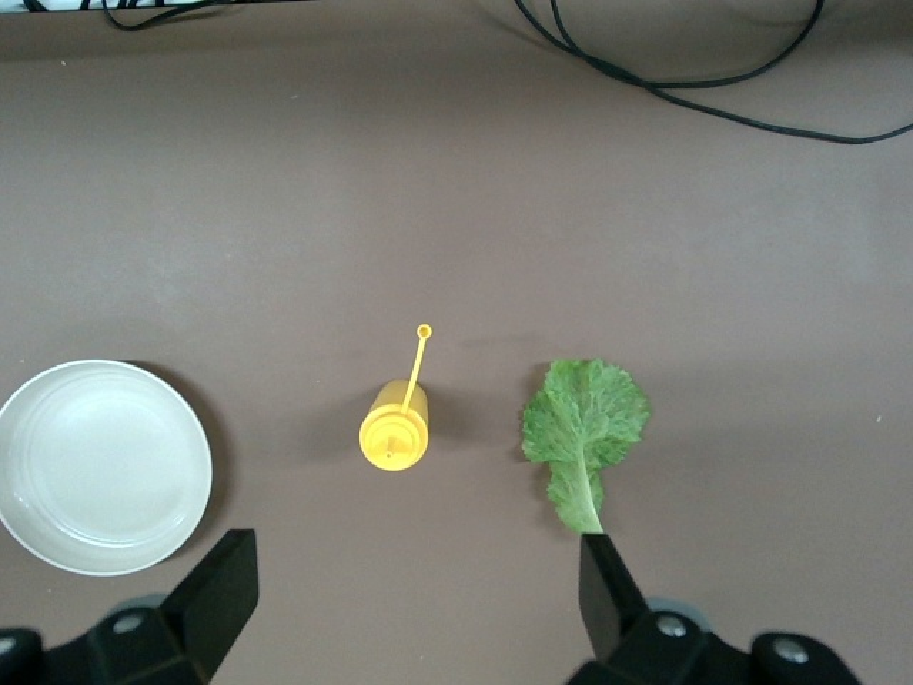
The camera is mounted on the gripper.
**Question:** What forward advance puts the fingertips level with the yellow bottle @ (395, 430)? Roughly is fine. Don't use digits.
**Answer:** eight inches

**Question:** How far apart are the fingertips and the lettuce leaf @ (584, 430)? Roughly is fine. Don't use digits.
**Answer:** fifteen inches

**Question:** hand lined up w/ the yellow bottle @ (395, 430) to within 2 inches? Answer yes or no.
**Answer:** yes

